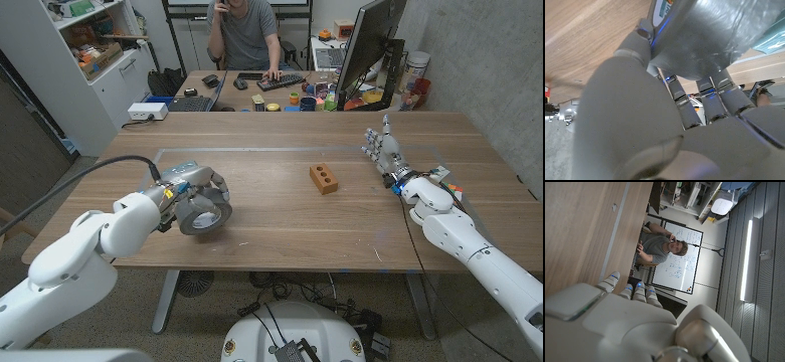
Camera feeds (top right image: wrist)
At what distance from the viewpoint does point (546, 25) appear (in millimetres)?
248

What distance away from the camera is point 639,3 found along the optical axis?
0.22 metres

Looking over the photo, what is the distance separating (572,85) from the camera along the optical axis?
1.753 ft

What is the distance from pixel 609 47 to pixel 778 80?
4.020ft

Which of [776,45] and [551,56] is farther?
[551,56]

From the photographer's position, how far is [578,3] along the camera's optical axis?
211 mm

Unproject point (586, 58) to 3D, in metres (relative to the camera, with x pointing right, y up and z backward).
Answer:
(-0.222, 0.081, -0.356)

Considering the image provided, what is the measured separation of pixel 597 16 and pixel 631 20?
6.1 centimetres

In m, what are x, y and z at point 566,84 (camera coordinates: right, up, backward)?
(-0.410, 0.021, -0.520)

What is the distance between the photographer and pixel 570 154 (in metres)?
0.84

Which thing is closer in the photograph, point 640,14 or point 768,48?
point 640,14

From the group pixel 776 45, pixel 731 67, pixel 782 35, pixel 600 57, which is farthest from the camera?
pixel 731 67

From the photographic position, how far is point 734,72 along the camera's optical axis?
1.626 feet

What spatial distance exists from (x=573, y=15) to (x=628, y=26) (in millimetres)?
96

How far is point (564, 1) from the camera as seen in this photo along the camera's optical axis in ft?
0.68

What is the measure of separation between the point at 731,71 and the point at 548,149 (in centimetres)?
107.3

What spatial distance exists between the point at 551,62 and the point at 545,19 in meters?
0.18

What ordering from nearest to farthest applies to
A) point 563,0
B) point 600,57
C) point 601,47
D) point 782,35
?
point 563,0 → point 782,35 → point 601,47 → point 600,57

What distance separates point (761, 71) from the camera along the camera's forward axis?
0.50m

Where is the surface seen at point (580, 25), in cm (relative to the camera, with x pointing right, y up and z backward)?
(-16.9, 11.7, -25.2)

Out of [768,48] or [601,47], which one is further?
[601,47]

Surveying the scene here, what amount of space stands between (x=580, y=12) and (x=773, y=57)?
51.6 cm

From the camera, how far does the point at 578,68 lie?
0.41 metres
